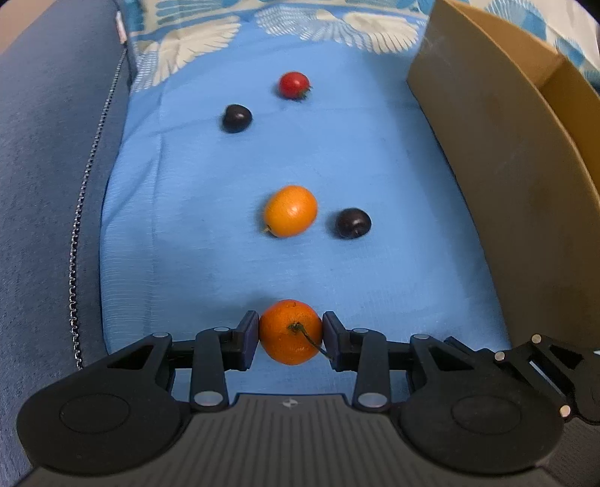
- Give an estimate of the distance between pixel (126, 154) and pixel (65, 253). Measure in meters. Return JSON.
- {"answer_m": 0.134}
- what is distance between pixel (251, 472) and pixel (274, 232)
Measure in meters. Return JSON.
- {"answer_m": 0.174}
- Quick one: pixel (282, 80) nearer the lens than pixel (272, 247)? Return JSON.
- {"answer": false}
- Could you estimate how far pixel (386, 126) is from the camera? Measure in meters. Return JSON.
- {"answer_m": 0.263}
